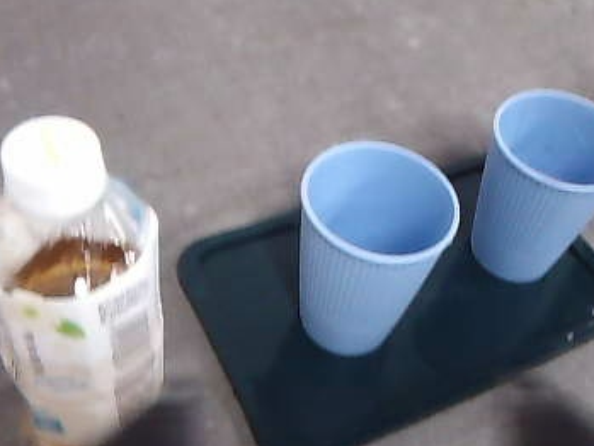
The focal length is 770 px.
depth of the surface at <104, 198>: 12 inches
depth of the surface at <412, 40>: 27 inches
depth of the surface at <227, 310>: 19 inches
